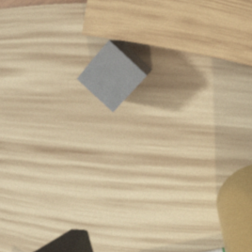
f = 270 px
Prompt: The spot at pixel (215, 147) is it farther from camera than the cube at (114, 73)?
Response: Yep.

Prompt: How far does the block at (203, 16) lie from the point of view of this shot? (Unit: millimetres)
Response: Roughly 131 mm.

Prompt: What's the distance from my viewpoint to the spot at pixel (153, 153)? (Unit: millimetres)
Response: Roughly 218 mm.

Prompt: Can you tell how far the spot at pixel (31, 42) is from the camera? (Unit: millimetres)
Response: Roughly 210 mm.

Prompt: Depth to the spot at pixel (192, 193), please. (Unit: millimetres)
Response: Roughly 223 mm.

